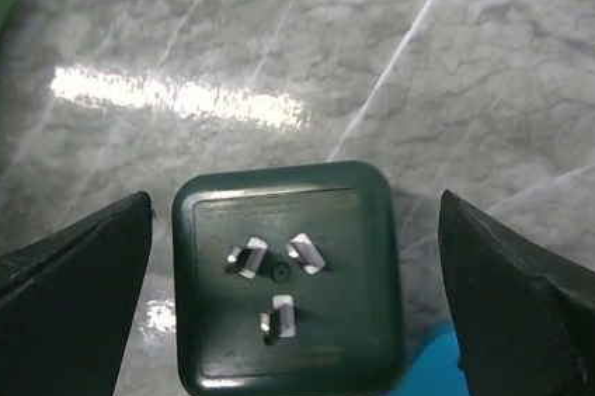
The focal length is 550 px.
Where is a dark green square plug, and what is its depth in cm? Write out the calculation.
Location: (249, 350)
Edge pixels: (176, 288), (399, 277)
Span in the image = √((399 − 176)² + (288 − 277)²) = 223 px
True span ≈ 5.6 cm
Depth = focal length × true span ÷ span in the image = 550 × 5.6 ÷ 223 = 13.8 cm
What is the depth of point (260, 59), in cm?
20.1
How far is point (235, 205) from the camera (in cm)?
13.9
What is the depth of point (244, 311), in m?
0.134
